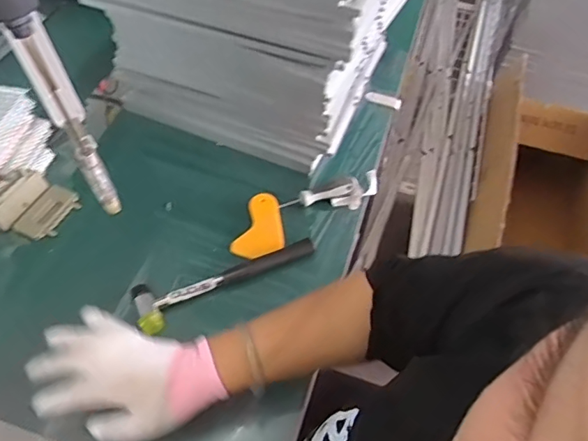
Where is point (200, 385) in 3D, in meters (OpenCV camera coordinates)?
(-0.092, 0.163, 0.486)

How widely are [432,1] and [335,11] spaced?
98.3 centimetres

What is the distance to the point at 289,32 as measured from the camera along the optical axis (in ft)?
1.799

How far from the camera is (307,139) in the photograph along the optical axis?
2.315ft

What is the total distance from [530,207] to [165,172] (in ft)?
2.848

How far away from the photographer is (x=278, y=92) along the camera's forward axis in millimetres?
664

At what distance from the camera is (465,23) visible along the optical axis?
1.336 meters

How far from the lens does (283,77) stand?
0.633 metres

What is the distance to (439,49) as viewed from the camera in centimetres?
124.7

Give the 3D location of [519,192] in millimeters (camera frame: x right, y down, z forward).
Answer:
(545, -67, 1186)

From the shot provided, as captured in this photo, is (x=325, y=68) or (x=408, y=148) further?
(x=408, y=148)

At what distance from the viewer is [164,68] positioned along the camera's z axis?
72.7 centimetres

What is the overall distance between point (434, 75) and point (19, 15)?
1.072 m

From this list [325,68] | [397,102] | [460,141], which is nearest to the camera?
[325,68]

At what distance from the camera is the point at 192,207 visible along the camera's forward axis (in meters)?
0.965

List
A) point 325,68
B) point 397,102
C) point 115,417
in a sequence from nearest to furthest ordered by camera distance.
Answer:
1. point 115,417
2. point 325,68
3. point 397,102

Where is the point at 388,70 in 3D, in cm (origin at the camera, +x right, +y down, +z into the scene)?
(25.3, -40.1, 131.2)

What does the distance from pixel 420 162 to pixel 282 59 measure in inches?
20.41

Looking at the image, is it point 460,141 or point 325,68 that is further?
point 460,141

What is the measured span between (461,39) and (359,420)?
1.228m

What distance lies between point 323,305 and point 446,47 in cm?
102.7

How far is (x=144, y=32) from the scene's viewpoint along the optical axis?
2.284 ft
